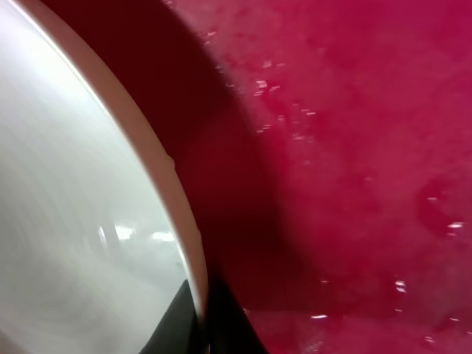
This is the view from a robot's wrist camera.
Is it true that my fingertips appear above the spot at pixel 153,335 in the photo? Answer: yes
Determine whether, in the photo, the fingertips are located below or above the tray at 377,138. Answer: below
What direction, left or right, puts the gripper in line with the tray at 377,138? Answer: right
